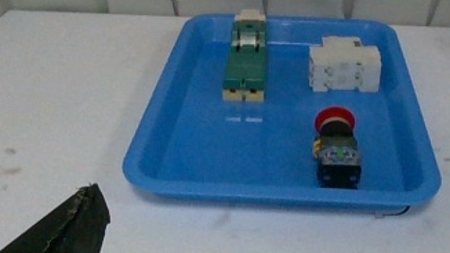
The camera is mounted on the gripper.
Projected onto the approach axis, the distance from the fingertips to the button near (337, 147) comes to 0.30 m.
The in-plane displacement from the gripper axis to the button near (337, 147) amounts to 0.05 m to the right and 0.22 m down.
